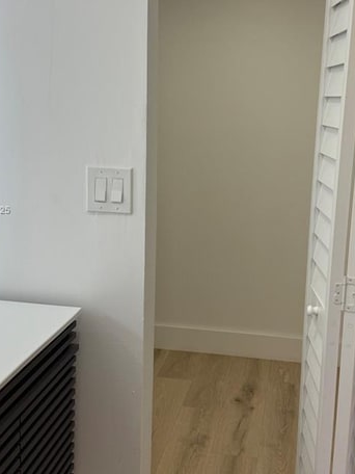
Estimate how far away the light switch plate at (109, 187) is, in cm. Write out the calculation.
Endpoints: (109, 167), (109, 213)
Physical span ≈ 12.9 cm
Span in pixels = 213 − 167 = 46 px
Focal length ≈ 600 px
Distance from the camera = focal length × physical span ÷ span in pixels = 600 × 12.9 ÷ 46 = 168.3 cm
